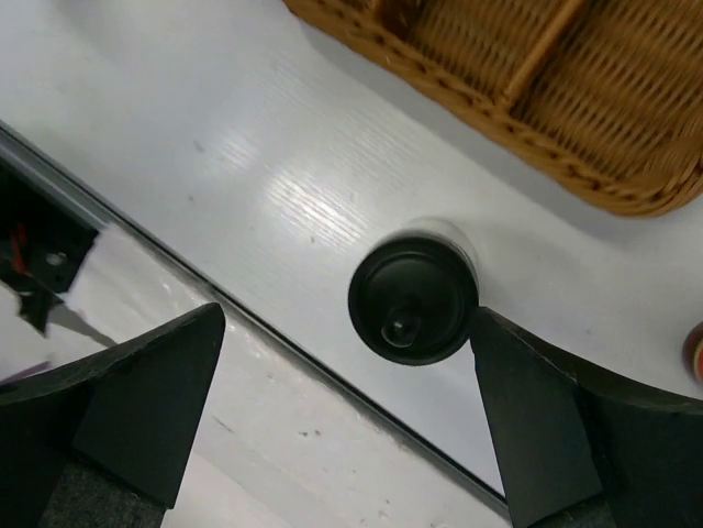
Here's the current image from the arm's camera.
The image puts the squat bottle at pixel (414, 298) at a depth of 7.4 in.
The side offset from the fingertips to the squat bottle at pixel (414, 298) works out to 1.1 in to the right.
